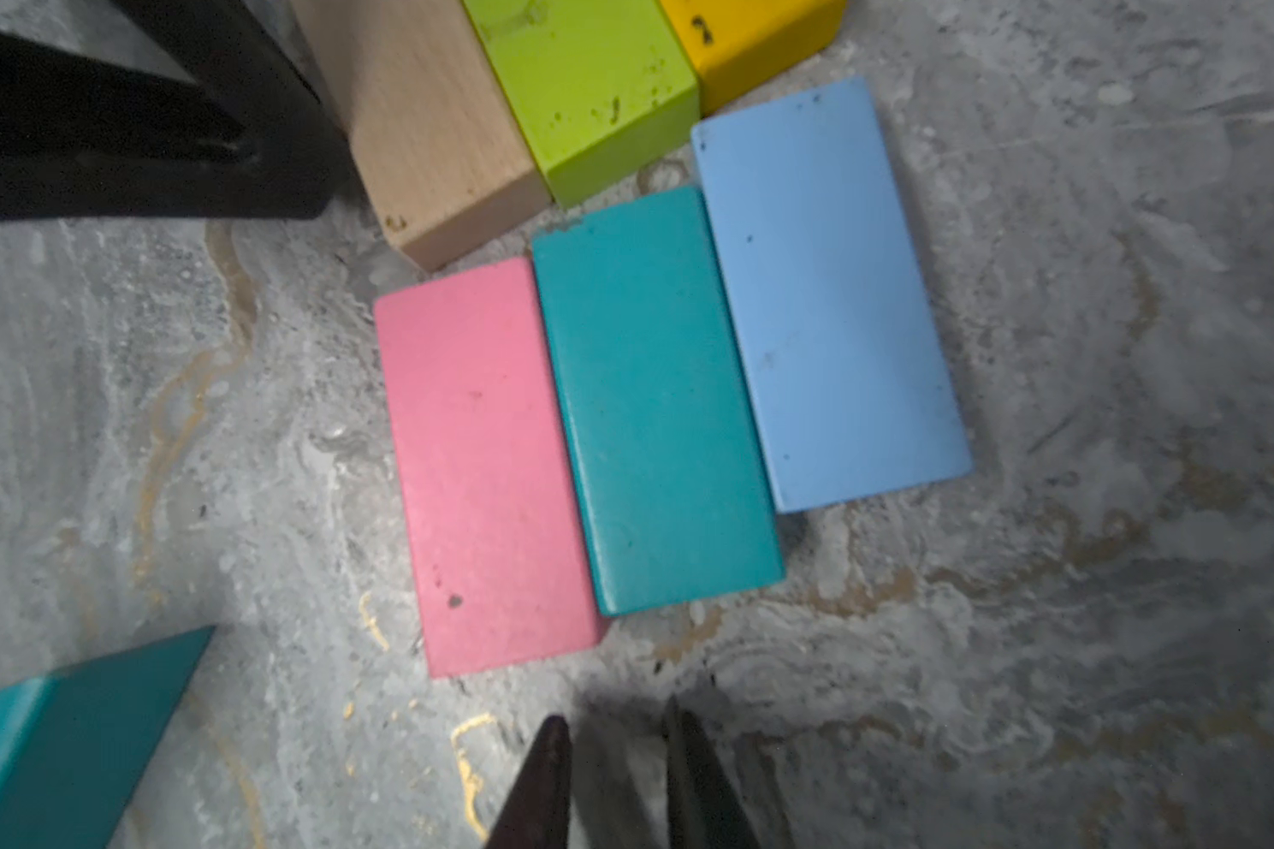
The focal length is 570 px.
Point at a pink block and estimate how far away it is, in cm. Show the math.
Pixel: (488, 469)
Edge pixels: (400, 486), (566, 450)
Span in the image = sqrt((566 - 400)^2 + (486 - 450)^2) = 170 px
Actual span: about 2.8 cm
Distance from the camera = focal length * actual span / span in the image = 570 * 2.8 / 170 = 9.4 cm
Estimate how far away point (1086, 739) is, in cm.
9.0
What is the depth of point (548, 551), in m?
0.089
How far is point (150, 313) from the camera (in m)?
0.119
